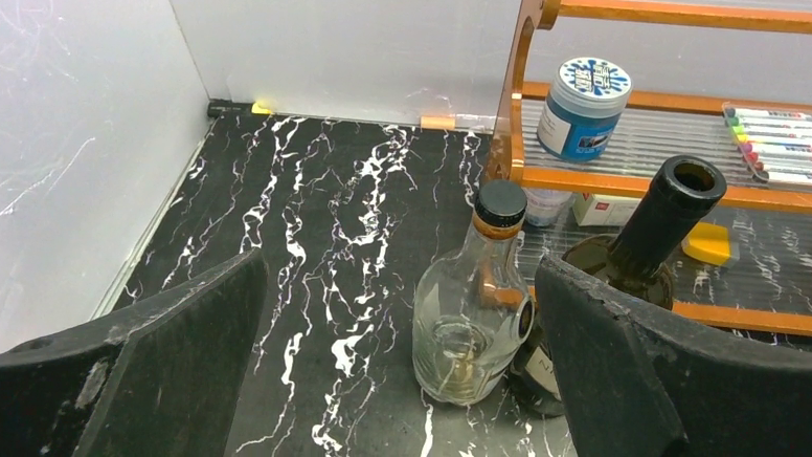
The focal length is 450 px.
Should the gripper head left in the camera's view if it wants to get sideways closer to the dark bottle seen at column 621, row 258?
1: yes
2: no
2
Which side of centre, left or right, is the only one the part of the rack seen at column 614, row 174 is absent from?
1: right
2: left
2
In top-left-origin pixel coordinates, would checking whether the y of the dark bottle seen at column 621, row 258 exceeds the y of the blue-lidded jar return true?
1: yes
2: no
1
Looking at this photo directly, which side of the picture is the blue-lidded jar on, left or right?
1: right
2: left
1
